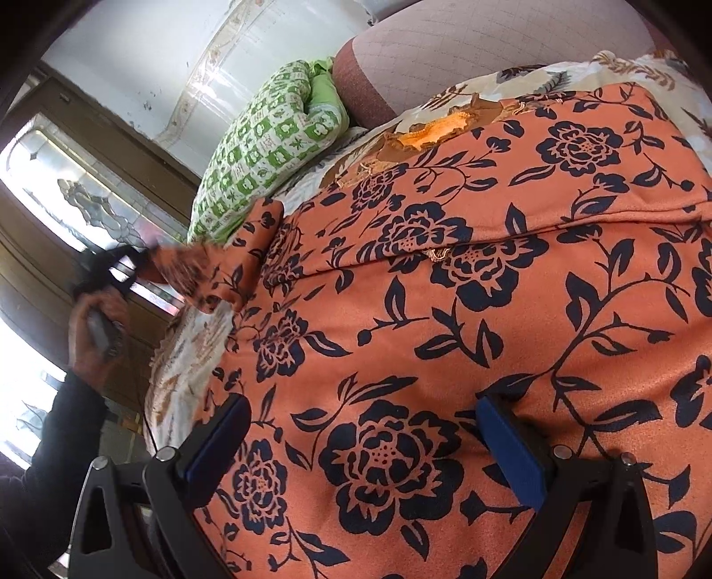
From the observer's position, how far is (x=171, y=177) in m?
0.906

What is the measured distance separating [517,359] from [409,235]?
116 millimetres

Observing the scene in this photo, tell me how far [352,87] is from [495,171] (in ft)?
1.532

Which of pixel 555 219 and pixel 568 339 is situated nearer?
pixel 568 339

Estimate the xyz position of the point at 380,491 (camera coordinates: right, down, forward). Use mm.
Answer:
(9, 83, 108)

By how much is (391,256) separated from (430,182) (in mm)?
74

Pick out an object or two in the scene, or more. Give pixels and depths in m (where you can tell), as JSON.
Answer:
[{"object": "green-and-white checked quilt", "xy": [272, 147], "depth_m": 0.439}, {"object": "brown padded headboard", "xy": [467, 58]}, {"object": "floral bedsheet", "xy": [187, 356], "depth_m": 0.425}, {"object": "wooden-framed window", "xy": [89, 201]}]

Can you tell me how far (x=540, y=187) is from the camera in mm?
128

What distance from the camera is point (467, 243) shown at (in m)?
0.155

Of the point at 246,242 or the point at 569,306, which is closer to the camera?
the point at 569,306

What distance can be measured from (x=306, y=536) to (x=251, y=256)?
30.6 cm

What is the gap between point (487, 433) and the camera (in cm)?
9.0

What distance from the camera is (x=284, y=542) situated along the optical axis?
0.383 ft

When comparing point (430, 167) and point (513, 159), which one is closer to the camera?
point (513, 159)

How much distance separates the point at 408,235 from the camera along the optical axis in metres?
0.189

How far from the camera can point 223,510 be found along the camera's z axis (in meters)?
0.166

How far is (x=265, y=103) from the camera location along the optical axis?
0.423 m

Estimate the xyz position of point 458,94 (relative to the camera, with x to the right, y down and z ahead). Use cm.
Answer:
(14.9, -33.8, 30.3)
